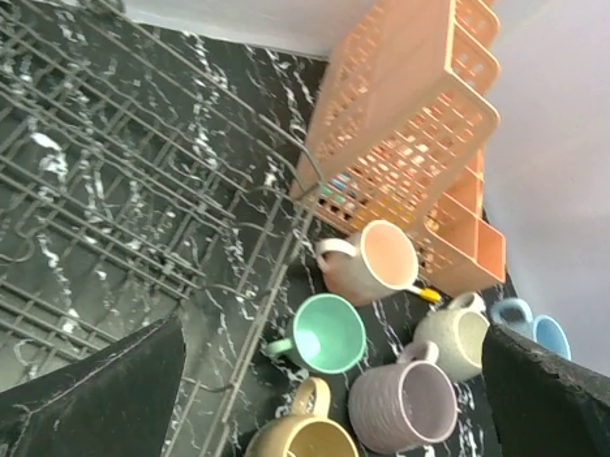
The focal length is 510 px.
the lilac mug left/right from fingers ... Right: 59 millimetres
end effector tip to the dish rack at 86,207 distance ... 427 millimetres
TCP approach offset of the lilac mug ... 141 millimetres
